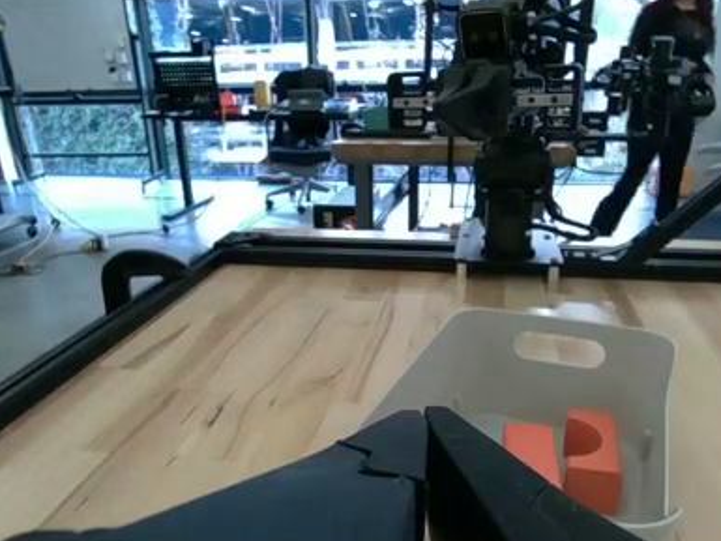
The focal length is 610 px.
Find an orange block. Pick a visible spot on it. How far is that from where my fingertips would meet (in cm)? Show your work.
Where the fingertips would meet: pixel (420, 435), depth ≈ 11.0 cm
Orange block: pixel (592, 437), depth ≈ 36.3 cm
Forward = object depth - fingertip depth = 36.3 - 11.0 = 25.3 cm
Right of the fingertips ≈ 12.7 cm
Down from the fingertips ≈ 4.5 cm
Total distance = √(forward² + right² + down²) = √(25.3² + 12.7² + 4.5²) = 28.7 cm
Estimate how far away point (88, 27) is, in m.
4.649
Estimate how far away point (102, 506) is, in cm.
36.0
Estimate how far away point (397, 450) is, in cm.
8.5
